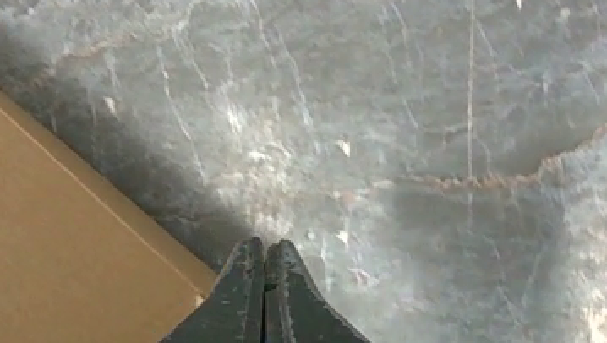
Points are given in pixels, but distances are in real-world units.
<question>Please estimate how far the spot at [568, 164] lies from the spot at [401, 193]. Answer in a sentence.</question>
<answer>I get 42 mm.</answer>
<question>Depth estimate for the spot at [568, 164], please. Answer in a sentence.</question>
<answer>It's 181 mm away.</answer>
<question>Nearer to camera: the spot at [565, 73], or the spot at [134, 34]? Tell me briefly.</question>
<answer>Going with the spot at [565, 73].</answer>
